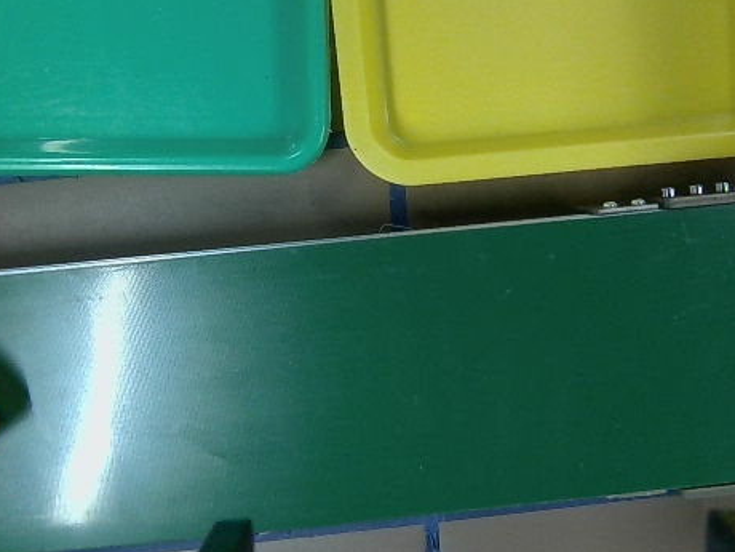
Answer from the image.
Query: From this vantage point, how far off is the point at [555, 460]?
Result: 39.1 cm
Query: From this vantage point, how far off is the point at [523, 412]?
Result: 38.9 cm
Query: From this vantage point, how far off is the point at [291, 501]?
Result: 40.2 cm
Query: From this vantage point, how far off is the point at [400, 301]?
Result: 38.4 cm
Query: From this vantage point, how far off is the point at [598, 375]?
Result: 38.5 cm
Query: From this vantage point, how far off is the point at [497, 477]?
Result: 39.4 cm
Query: What distance is the point at [51, 68] from the camera at?
Result: 43.8 cm
Query: Please determine how far apart the point at [291, 501] and the point at [555, 460] are.
Result: 14.2 cm
